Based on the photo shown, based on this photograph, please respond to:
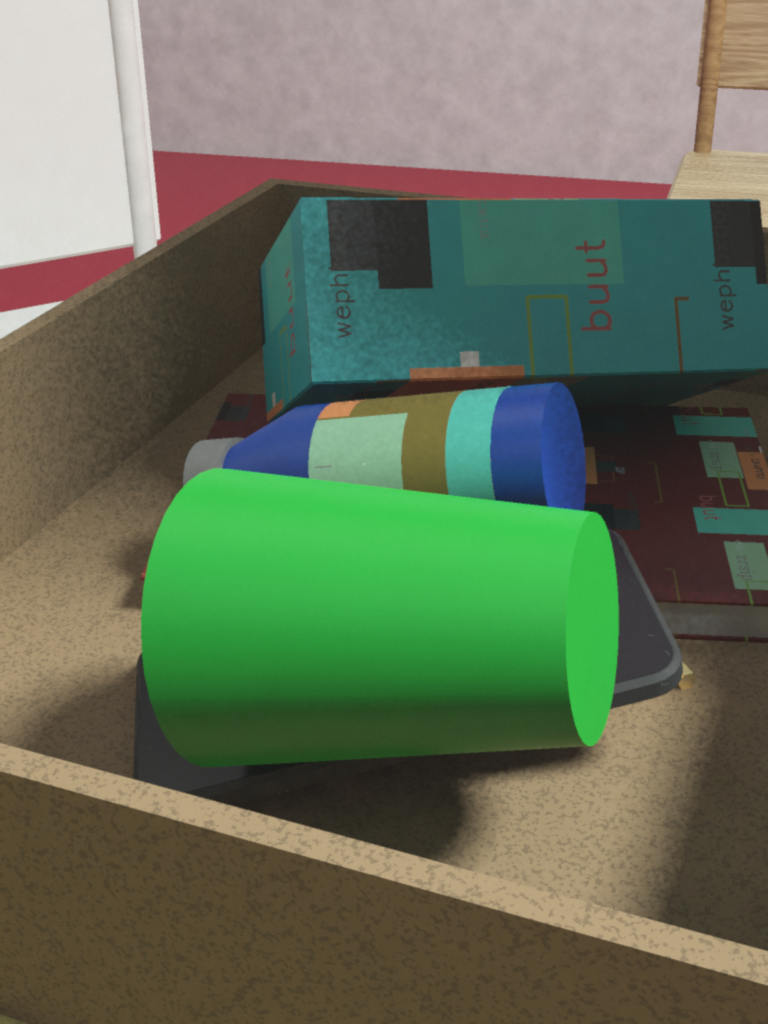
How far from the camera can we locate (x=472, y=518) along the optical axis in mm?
299

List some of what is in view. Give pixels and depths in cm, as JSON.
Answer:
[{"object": "cup", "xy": [373, 622], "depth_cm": 29.0}]

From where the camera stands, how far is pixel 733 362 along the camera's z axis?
0.469 metres

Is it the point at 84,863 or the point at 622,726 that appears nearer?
the point at 84,863

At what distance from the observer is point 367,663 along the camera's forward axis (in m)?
0.291

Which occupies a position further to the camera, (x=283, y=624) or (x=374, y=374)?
(x=374, y=374)

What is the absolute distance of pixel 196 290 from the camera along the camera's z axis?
56.3cm

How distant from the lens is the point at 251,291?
0.612 metres

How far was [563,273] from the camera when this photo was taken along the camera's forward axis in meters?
0.457

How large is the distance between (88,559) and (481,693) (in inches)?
8.65

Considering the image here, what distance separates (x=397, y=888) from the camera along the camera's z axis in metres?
0.233

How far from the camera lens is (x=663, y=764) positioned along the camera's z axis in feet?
1.206

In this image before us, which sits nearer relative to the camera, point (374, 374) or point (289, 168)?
point (374, 374)

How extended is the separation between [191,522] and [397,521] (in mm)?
49

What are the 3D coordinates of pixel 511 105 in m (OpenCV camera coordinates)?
(0.350, -1.117, 3.658)

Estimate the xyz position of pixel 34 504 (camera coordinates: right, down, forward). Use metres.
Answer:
(-0.126, -0.003, 0.478)

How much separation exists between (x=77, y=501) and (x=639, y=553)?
21.1 centimetres

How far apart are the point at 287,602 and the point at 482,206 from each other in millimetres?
206
